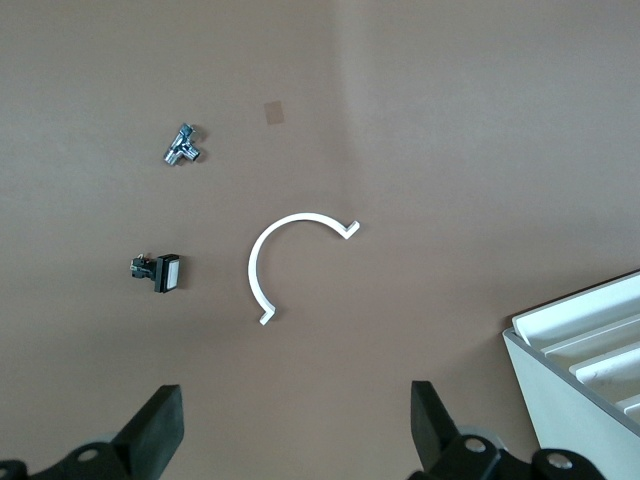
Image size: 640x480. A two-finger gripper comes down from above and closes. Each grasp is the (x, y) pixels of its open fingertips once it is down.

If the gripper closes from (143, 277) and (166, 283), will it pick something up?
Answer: No

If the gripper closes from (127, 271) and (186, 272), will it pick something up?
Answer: Yes

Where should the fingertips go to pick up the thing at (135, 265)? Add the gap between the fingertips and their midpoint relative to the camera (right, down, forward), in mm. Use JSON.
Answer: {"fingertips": [[131, 254], [182, 285]], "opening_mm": 84, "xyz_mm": [-236, 36, 549]}

